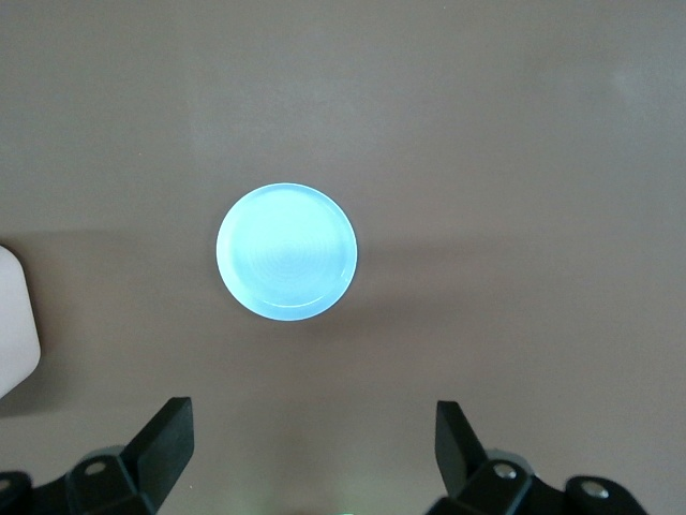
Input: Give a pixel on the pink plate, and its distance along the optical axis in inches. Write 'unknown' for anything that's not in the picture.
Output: unknown
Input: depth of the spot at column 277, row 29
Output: 20.0 in
